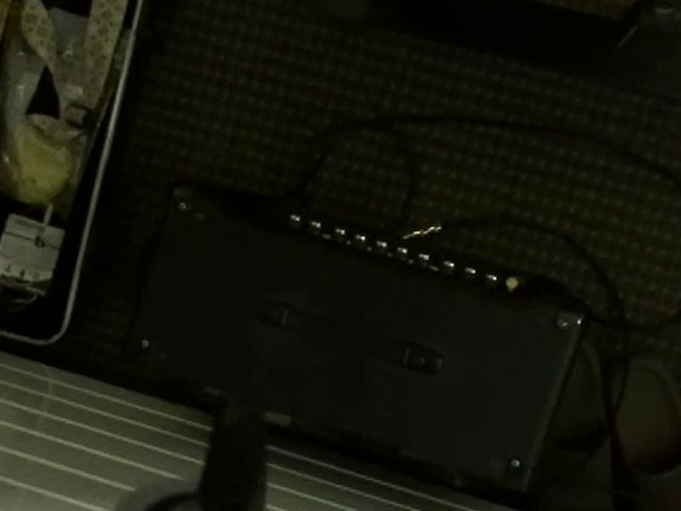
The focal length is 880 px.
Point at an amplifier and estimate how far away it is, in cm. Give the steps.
Position in the image: (397, 346)
Opposite edges: (148, 280), (558, 399)
Apparent span = √((558 − 148)² + (399 − 280)²) = 427 px
True span ≈ 47.2 cm
Distance = focal length × true span ÷ apparent span = 880 × 47.2 ÷ 427 = 97.3 cm
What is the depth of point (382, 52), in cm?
125.6
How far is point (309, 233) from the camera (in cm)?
97.8
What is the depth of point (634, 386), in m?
1.276
